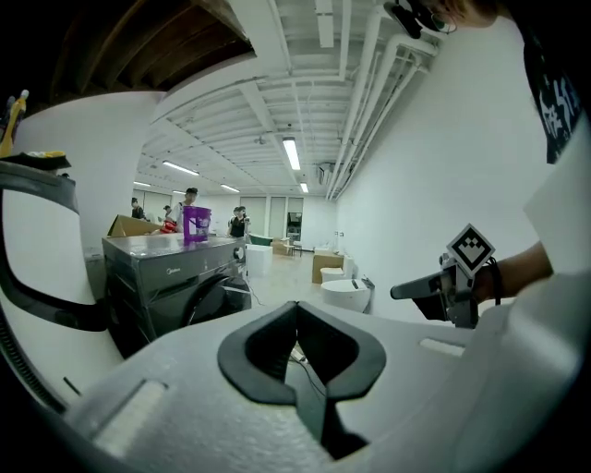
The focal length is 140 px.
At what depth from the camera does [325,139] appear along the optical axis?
2216mm

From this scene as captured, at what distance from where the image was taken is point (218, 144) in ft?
7.998

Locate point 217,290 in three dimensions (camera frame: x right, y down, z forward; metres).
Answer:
(-0.308, 0.222, 0.497)

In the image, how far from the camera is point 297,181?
13.757ft

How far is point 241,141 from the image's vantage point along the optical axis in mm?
2410

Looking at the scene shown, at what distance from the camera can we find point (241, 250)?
0.730 m

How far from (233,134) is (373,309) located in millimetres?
3565

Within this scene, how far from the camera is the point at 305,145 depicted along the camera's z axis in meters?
2.213

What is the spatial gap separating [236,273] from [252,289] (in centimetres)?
195.9

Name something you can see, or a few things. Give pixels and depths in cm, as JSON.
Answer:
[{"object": "washing machine", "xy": [171, 278], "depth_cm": 32.8}]

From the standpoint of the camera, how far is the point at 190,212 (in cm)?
62.7

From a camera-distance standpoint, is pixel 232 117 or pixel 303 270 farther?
pixel 303 270

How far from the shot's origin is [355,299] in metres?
1.566

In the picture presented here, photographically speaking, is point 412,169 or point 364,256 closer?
point 412,169

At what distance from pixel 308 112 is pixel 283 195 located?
318.5 cm

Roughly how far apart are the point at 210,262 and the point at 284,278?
8.857 feet

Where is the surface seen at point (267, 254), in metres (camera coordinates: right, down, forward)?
(-0.674, 0.478, 3.396)

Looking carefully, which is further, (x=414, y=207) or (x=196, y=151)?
(x=196, y=151)
